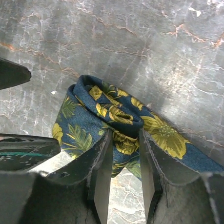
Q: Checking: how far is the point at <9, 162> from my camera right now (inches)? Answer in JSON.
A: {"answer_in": 4.9}
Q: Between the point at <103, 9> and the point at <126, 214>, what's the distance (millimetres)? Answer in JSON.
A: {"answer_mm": 181}
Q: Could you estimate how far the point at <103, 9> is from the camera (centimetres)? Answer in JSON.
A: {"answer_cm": 18.2}
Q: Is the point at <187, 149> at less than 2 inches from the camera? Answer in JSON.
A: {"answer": false}
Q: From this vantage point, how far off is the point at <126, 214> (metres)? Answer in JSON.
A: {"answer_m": 0.188}
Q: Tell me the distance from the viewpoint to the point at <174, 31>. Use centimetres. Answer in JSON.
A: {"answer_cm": 15.1}
